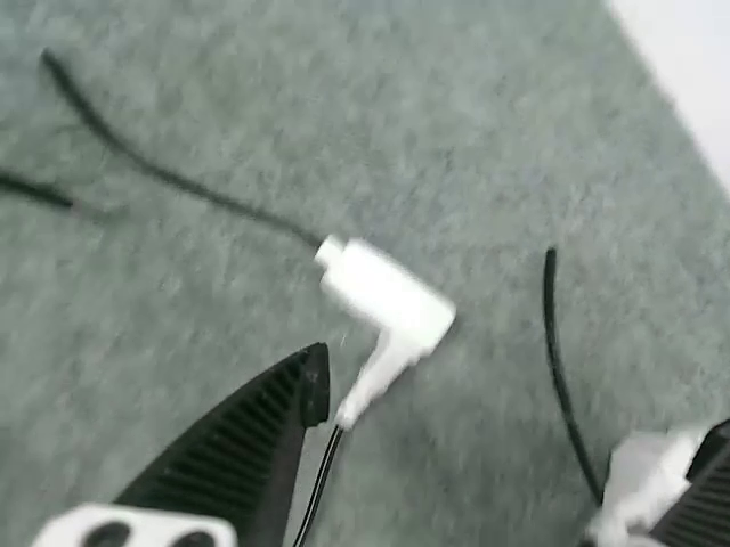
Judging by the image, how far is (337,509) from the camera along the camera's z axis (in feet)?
0.640

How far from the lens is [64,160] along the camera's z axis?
183 millimetres

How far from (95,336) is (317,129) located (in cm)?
11.4

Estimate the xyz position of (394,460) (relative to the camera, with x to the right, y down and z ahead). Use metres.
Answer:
(0.007, 0.074, 0.203)

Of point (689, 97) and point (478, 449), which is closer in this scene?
point (478, 449)

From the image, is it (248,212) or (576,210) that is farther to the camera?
(576,210)

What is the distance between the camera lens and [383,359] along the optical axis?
200 mm

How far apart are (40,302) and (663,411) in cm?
26.1

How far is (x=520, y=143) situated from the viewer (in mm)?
238

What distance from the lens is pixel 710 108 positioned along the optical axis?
0.262 m

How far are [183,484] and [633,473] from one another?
0.194 metres

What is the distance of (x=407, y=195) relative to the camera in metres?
0.219

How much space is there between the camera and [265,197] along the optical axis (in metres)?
0.201

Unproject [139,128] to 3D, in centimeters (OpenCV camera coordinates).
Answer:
(-8.7, -5.4, 19.1)

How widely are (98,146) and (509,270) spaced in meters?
0.170

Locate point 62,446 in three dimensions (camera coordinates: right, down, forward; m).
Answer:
(-0.106, 0.058, 0.174)

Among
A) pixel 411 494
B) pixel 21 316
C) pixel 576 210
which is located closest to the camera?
pixel 21 316

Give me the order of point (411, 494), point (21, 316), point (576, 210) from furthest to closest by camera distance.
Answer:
1. point (576, 210)
2. point (411, 494)
3. point (21, 316)

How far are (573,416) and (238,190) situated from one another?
0.171 meters

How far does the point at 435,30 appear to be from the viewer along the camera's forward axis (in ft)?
0.763

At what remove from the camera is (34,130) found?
18.1 centimetres

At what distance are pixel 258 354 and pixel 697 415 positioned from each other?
8.09 inches

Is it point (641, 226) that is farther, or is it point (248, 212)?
point (641, 226)
